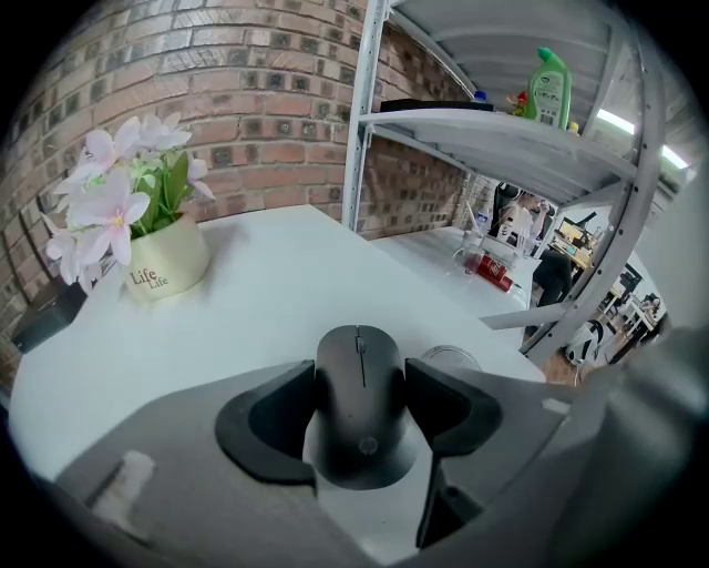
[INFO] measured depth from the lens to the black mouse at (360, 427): 3 in
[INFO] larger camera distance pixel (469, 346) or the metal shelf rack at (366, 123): the metal shelf rack at (366, 123)
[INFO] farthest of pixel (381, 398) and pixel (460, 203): pixel (460, 203)
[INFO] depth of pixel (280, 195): 16 in
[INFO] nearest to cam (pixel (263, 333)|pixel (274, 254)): pixel (263, 333)
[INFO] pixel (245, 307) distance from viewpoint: 6 in
